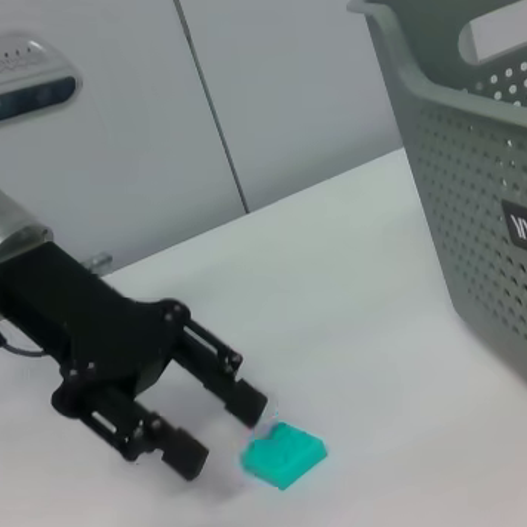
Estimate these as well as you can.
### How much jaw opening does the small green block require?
3.5 cm

